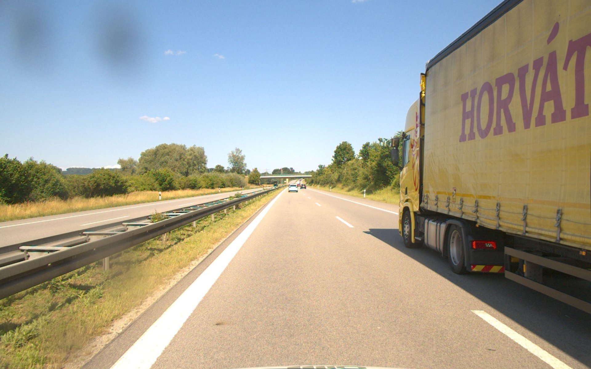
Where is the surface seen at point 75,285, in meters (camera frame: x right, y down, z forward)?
(-3.17, 1.41, 7.02)

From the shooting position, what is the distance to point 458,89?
878 centimetres

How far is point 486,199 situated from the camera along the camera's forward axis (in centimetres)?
745

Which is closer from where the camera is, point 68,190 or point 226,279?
point 226,279

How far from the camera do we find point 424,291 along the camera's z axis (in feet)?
23.6

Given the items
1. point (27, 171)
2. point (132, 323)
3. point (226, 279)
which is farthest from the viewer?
point (27, 171)

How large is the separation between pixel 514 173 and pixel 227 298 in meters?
4.17

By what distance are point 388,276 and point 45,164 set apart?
5163cm

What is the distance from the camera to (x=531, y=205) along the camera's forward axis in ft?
20.2

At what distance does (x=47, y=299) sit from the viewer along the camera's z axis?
20.3ft

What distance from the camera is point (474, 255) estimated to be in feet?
26.2

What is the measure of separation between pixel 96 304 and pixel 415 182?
7.87 meters

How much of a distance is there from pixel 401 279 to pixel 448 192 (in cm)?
199

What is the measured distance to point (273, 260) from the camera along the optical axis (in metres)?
9.90

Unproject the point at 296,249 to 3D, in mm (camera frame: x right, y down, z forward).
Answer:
(-85, 1521, 11588)

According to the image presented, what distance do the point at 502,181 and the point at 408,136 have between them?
5213mm

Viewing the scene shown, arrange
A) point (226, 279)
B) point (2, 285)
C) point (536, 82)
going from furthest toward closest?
point (226, 279), point (536, 82), point (2, 285)

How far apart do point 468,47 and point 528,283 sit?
12.5 ft

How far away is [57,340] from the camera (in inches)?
182

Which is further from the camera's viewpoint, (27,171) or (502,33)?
(27,171)

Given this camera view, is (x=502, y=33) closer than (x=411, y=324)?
No

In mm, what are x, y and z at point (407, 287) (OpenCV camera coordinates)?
(1609, 1519, 7487)

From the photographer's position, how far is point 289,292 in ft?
23.0
